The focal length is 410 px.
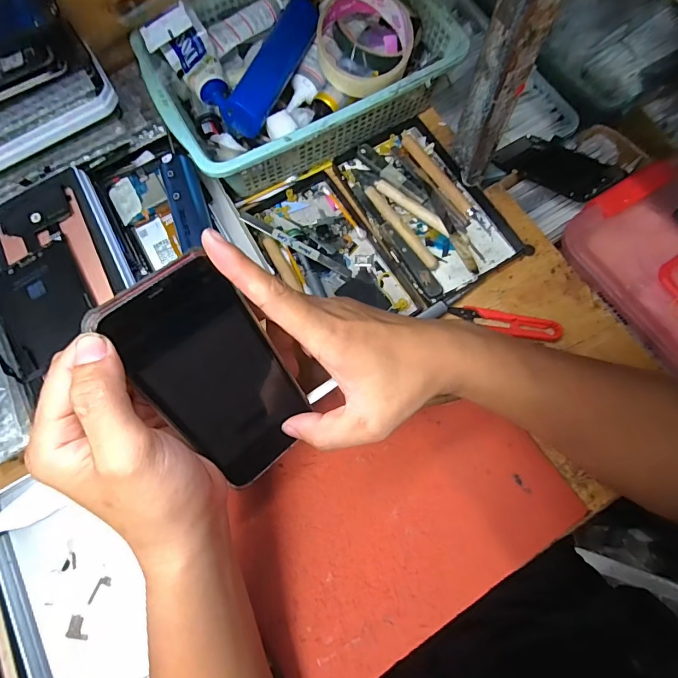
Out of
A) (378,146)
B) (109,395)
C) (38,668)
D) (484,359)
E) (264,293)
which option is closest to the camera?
(109,395)

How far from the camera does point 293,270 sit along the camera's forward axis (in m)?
0.377

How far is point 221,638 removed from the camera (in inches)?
8.98

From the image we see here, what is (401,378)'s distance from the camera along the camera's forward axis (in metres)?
0.249

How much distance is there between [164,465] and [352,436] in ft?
0.349

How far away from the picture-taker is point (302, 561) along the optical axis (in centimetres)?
31.4

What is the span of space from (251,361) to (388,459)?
0.147m

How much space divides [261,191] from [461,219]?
0.199 m

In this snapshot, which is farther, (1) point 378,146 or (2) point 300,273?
(1) point 378,146

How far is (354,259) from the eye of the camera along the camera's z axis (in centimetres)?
38.7

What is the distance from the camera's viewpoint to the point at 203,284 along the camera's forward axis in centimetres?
22.8

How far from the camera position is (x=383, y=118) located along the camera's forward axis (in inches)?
15.48

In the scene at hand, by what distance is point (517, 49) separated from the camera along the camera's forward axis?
10.76 inches

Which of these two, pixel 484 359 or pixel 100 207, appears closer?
pixel 484 359

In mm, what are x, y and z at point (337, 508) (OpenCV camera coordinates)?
(-2, 134, 323)

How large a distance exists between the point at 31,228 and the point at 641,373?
0.482m

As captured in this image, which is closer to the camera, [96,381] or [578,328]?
[96,381]

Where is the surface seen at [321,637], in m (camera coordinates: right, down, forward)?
(-0.013, 0.218, 0.297)

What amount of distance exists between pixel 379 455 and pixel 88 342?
0.228 meters

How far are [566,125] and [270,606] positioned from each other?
0.635 metres

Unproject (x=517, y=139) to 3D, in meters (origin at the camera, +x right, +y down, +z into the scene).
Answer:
(0.232, -0.259, 0.530)

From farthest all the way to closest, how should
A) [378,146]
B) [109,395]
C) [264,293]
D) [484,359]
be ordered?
[378,146], [484,359], [264,293], [109,395]

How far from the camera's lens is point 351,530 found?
0.319 metres
